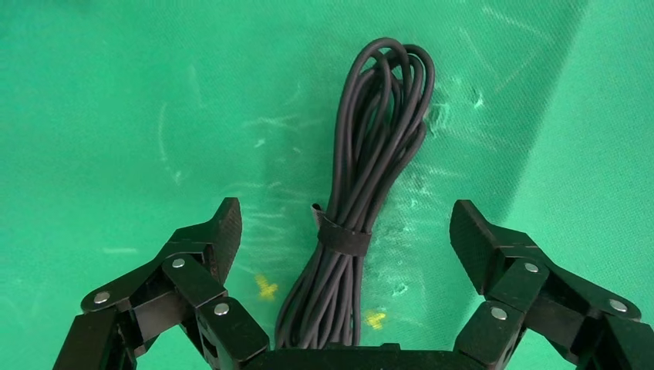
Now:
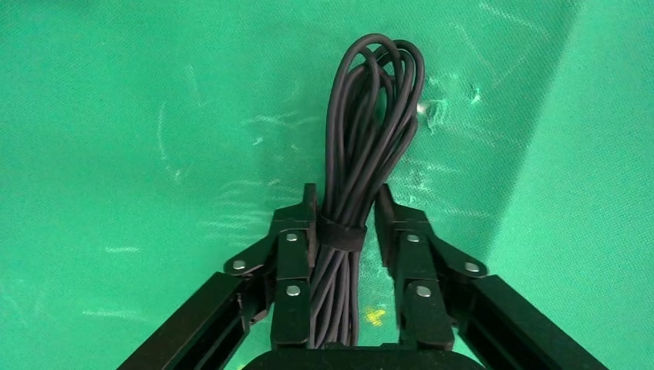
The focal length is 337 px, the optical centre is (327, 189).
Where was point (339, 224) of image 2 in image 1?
[345, 228]
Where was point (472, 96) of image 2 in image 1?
[475, 101]
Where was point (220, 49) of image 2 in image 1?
[222, 50]
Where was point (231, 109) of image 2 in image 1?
[233, 110]
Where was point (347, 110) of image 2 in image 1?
[350, 113]
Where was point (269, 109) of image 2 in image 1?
[271, 111]
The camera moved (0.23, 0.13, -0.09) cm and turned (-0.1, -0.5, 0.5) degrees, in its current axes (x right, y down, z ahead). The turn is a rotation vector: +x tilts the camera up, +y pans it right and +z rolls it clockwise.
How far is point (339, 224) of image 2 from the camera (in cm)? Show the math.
In image 1: (345, 228)
Lens distortion: small
With the camera's turn undone = (345, 228) rotated by (0.1, 0.5, -0.5) degrees = (348, 227)
Parallax in x = 348 − 339 = 9 px, too small to triangulate
Estimated depth ≈ 15.1 cm
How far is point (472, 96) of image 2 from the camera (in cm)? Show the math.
In image 1: (475, 101)
Lens distortion: small
With the camera's turn undone = (475, 101) rotated by (0.1, 0.5, -0.5) degrees = (478, 99)
Parallax in x = 478 − 472 = 6 px, too small to triangulate
Estimated depth ≈ 16.6 cm
